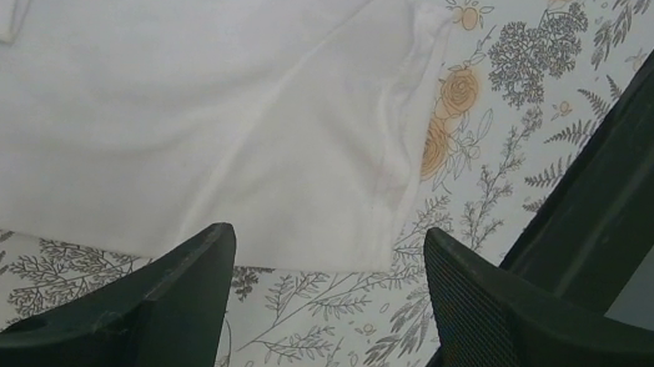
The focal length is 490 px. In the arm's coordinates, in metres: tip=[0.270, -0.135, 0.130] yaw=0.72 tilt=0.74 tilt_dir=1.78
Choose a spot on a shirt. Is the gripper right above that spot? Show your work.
Shirt: pixel (190, 61)
Where the gripper would land: (236, 161)
Gap right in the picture ≈ -0.020 m
Gap up in the picture ≈ 0.050 m
Picture right, in the arm's axes = (cos(yaw), sin(yaw)) = (cos(0.72), sin(0.72)) = (0.752, 0.659)
Picture up, in the arm's axes = (-sin(yaw), cos(yaw)) = (-0.659, 0.752)
Move = gap right × picture right + gap up × picture up = -0.020 × (0.752, 0.659) + 0.050 × (-0.659, 0.752) = (-0.048, 0.024) m
Goal = tip + move = (0.270, -0.135) + (-0.048, 0.024) = (0.222, -0.111) m
Length of the move = √((-0.048)² + 0.024²) = 0.054 m
Lined up (within 0.02 m)? 0.054 ≥ 0.02, so no
